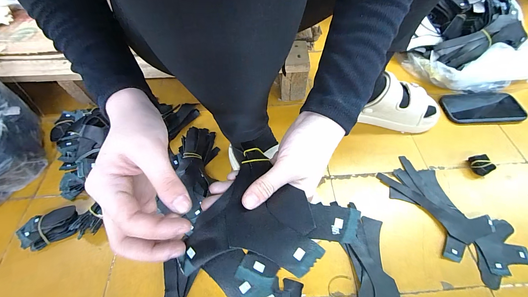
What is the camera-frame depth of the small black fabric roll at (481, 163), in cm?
44.9
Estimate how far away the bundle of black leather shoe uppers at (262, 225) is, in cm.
20.0
